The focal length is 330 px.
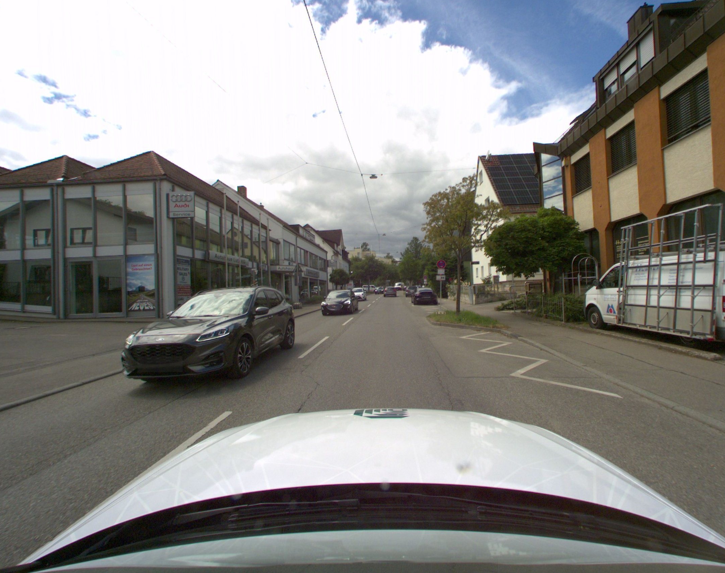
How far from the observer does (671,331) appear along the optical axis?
619cm

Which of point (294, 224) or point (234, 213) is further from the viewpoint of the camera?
point (294, 224)

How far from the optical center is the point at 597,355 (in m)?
6.15

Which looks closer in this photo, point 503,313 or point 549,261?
point 549,261

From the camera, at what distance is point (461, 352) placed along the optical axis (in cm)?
703

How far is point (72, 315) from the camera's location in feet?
52.2

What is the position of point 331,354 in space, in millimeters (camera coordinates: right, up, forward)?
(-688, -1489, 7309)

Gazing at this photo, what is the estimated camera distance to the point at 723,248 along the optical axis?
271 inches

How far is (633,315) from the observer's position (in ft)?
24.5

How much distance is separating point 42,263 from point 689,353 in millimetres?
28232

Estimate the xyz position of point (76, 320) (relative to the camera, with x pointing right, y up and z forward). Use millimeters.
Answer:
(-12226, -1445, 14606)

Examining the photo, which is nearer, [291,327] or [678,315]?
[678,315]

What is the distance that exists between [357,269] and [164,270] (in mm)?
64650

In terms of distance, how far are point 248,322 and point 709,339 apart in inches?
341

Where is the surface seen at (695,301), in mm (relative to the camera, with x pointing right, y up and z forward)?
(6382, -295, 5976)

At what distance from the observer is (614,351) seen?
249 inches

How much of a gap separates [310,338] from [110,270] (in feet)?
73.0

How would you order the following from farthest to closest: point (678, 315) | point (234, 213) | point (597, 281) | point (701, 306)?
1. point (234, 213)
2. point (597, 281)
3. point (678, 315)
4. point (701, 306)

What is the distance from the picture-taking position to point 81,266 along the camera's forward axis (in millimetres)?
20307

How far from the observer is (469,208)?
37.5 feet

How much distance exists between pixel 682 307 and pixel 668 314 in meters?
0.33

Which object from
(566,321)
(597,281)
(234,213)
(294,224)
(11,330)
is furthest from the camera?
(294,224)

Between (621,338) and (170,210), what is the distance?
1768cm
